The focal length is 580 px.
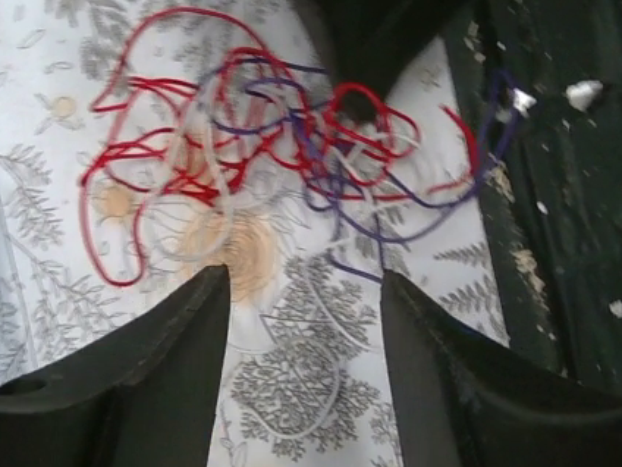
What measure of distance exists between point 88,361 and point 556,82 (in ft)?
0.75

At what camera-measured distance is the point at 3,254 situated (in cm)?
24.9

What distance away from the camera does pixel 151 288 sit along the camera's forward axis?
0.807ft

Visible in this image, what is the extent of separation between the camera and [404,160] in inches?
9.57

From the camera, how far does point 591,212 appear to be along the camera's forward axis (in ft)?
0.80

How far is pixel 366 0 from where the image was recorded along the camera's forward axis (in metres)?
0.18

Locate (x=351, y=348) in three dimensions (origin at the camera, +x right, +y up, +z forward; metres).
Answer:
(0.017, -0.048, 0.242)

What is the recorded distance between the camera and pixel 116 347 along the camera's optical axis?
0.09 meters

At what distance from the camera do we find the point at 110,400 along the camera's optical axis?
0.221 feet

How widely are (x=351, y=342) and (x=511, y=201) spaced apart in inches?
3.62

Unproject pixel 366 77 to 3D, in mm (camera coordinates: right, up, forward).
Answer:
(21, 58, 213)

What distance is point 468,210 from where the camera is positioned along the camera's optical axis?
241mm

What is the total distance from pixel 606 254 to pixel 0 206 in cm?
26.2

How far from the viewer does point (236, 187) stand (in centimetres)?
24.6

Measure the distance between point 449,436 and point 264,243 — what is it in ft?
0.56

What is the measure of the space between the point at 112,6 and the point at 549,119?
0.648ft

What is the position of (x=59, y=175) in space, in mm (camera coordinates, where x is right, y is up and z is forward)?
(-110, 25, 249)

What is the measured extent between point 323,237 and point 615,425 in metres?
0.20
